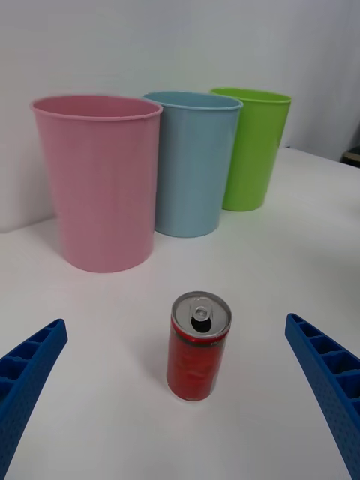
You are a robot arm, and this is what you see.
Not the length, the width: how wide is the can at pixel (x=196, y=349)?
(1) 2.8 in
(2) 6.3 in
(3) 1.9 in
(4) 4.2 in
(3) 1.9 in
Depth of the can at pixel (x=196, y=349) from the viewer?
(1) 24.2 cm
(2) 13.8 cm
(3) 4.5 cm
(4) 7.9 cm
(1) 24.2 cm
